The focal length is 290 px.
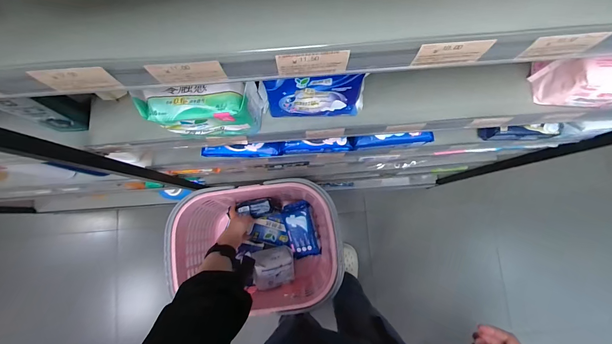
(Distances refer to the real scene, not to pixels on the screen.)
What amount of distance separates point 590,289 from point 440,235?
2.984 feet

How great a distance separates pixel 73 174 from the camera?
0.71 metres

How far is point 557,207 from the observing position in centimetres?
182.6

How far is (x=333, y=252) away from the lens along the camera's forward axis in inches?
27.22

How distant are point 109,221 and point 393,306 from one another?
1.55 m

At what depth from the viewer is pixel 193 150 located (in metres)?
0.57

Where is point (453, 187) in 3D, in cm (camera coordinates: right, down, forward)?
(87.4, 9.1, 173.3)

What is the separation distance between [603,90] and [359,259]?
3.788 ft

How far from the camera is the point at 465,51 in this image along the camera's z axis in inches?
8.89

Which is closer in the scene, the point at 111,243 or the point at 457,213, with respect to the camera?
the point at 111,243

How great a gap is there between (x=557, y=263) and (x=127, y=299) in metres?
2.60

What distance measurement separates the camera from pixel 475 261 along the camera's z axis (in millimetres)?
1755

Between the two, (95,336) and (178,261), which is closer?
(178,261)

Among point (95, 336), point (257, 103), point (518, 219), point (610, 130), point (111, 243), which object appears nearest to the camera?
point (257, 103)

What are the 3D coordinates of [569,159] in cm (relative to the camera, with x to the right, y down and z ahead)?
(156.5, -7.5, 173.3)

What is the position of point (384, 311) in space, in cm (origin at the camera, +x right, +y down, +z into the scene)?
(44.9, 79.9, 167.8)

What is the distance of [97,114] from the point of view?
43.2 centimetres

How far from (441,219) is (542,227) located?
713 mm

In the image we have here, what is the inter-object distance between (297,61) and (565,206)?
7.468 ft

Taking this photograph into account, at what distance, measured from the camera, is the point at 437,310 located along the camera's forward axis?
1.71 m

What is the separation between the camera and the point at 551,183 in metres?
1.82

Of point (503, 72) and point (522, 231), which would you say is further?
point (522, 231)

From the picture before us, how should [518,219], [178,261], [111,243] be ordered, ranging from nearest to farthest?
[178,261] → [111,243] → [518,219]
